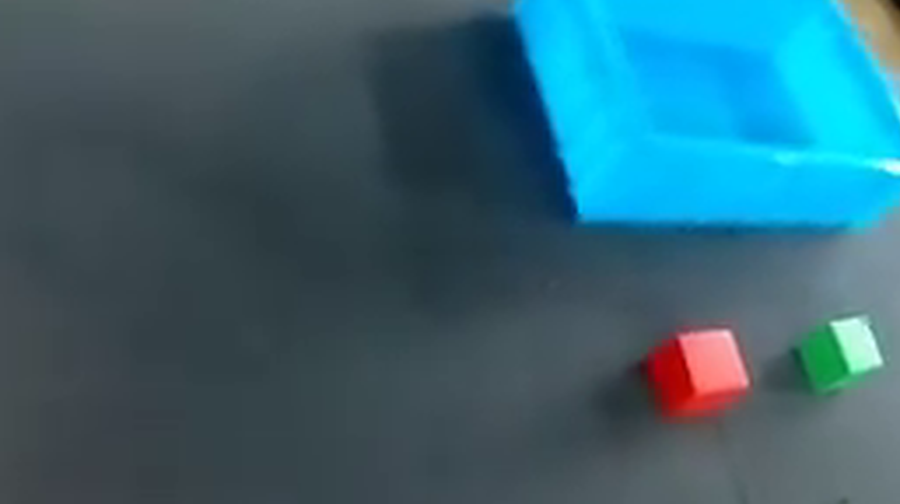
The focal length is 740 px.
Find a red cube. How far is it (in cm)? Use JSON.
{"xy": [698, 372], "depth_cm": 31.3}
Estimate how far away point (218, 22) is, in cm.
33.8
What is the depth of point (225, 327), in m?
0.266
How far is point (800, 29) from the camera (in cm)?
49.1
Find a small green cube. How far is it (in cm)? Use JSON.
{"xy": [838, 355], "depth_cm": 35.8}
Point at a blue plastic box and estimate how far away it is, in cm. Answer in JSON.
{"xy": [712, 85], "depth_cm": 46.5}
